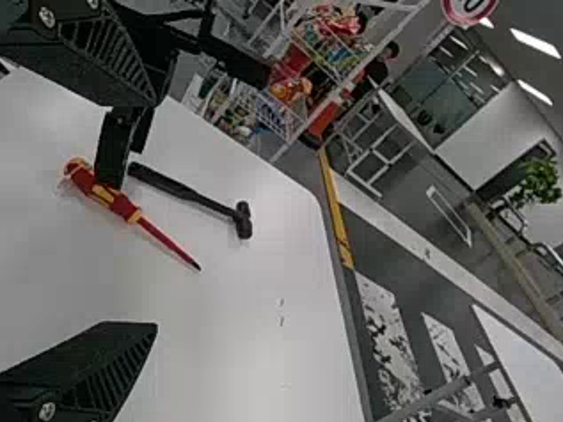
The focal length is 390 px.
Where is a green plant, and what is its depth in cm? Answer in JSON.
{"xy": [540, 190], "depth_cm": 693.4}
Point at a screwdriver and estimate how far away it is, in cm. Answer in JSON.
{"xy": [79, 171], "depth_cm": 44.1}
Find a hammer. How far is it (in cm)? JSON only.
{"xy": [141, 172], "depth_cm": 53.5}
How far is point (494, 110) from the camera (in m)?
6.771
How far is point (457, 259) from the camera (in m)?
4.522
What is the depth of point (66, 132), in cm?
50.9
